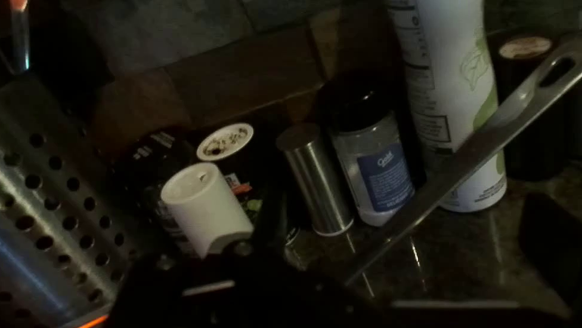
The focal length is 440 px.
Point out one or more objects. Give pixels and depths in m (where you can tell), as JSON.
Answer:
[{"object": "metal utensil", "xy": [470, 150]}, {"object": "labeled white bottle", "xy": [446, 79], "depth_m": 0.234}]

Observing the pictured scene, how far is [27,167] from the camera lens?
0.229m

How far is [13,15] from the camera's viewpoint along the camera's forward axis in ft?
0.818

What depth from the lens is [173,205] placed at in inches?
10.34

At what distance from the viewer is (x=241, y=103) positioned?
12.04 inches

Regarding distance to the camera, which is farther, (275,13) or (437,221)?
(437,221)

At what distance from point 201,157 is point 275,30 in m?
0.094

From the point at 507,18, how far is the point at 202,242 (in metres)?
0.237

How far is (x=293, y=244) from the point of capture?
32.7 cm

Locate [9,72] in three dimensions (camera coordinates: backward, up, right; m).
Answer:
(-0.230, 0.046, -0.142)

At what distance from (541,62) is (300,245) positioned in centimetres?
19.8

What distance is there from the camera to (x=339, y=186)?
0.304 metres

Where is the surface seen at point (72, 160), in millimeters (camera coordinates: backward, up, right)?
(-249, 2, -120)

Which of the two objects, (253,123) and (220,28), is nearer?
(220,28)

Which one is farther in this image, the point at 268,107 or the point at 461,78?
the point at 268,107

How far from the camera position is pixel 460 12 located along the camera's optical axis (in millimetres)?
213

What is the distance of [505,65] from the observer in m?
0.254

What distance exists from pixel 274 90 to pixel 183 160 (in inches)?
3.00
